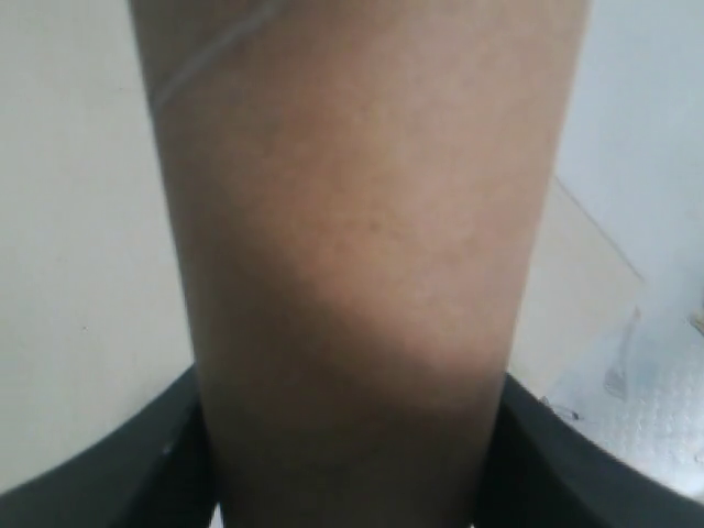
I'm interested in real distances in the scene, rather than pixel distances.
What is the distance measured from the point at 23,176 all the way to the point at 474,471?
467 mm

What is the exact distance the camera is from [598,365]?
0.880ft

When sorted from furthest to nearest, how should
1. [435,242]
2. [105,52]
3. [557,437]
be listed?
[105,52] → [557,437] → [435,242]

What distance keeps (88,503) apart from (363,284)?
40 mm

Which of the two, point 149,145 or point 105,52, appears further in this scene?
point 105,52

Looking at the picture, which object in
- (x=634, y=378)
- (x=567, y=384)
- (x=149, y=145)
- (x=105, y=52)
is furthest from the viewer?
(x=105, y=52)

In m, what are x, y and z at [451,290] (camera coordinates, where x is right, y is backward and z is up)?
(0.012, -0.064, -0.006)

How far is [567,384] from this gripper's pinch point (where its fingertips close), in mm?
214

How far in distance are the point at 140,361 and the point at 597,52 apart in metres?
0.390

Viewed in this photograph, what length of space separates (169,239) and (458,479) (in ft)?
1.287

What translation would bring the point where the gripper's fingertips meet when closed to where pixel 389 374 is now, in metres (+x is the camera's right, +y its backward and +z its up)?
(0.005, 0.054, 0.016)

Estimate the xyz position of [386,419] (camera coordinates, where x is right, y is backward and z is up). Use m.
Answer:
(0.005, -0.070, -0.023)

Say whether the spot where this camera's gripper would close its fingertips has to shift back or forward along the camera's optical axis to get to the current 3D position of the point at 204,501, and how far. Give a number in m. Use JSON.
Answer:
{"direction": "back", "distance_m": 0.027}

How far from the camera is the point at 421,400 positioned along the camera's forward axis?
0.232 ft

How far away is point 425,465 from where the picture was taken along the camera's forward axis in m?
0.078

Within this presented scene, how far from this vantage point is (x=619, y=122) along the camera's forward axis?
0.410m

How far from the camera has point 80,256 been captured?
408 mm

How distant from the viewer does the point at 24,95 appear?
511 mm

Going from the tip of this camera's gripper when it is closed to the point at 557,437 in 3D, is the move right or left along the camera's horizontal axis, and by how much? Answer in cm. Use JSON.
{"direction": "right", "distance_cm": 3.2}

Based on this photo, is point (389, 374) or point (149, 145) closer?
point (389, 374)

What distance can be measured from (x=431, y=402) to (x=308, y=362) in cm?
1.8

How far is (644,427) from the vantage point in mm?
241

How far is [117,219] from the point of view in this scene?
440mm

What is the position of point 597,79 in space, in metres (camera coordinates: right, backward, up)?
(0.184, -0.407, 0.120)

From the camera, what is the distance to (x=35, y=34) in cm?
56.4

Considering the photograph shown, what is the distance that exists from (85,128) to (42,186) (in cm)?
8.3

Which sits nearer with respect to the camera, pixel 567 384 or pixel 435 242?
pixel 435 242
